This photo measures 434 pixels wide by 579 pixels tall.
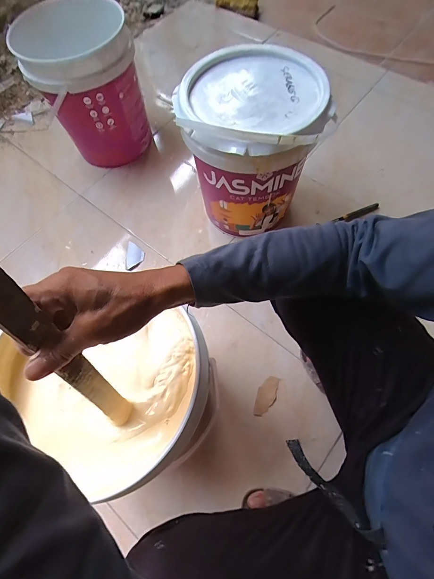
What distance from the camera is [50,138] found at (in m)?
1.024

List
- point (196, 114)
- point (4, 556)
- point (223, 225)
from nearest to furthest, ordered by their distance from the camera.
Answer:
point (4, 556) < point (196, 114) < point (223, 225)

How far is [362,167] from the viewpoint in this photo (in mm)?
997

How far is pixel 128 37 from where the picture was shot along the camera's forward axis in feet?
2.372

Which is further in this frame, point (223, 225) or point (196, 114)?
point (223, 225)

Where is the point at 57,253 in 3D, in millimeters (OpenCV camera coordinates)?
(-471, -105, 850)

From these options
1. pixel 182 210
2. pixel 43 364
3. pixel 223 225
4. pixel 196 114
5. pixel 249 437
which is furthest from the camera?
pixel 182 210

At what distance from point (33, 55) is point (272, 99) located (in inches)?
23.71

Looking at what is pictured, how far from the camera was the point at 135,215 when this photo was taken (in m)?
0.870

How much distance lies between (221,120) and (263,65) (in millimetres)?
192

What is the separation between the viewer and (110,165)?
91.4cm

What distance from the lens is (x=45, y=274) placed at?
2.678 ft

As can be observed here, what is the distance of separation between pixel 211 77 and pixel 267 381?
0.668 metres

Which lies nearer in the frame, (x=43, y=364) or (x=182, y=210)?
(x=43, y=364)

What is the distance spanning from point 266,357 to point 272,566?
0.410 m

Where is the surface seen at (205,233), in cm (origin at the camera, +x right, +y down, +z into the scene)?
(-3.2, -16.1, 82.4)

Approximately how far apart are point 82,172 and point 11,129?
1.301 ft

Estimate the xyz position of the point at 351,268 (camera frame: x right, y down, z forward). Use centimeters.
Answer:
(14.7, -2.4, 31.6)

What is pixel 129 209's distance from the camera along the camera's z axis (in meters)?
0.884

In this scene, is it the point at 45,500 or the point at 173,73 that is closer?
the point at 45,500

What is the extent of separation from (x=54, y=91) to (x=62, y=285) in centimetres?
74.0

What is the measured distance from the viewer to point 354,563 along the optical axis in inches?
13.36

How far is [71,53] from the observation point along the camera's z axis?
69.3 centimetres
